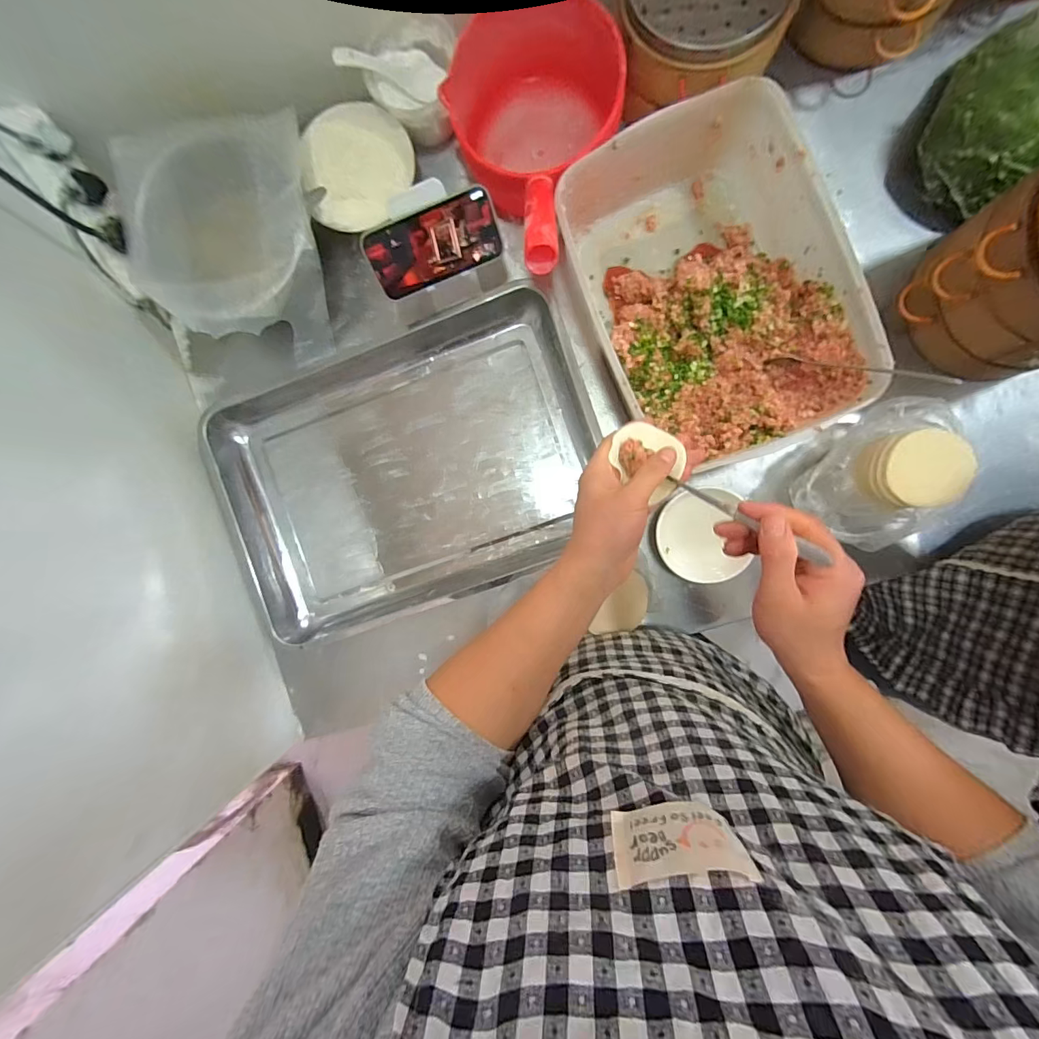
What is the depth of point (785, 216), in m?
0.450
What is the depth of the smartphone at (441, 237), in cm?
50.0
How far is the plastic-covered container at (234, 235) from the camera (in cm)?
56.7
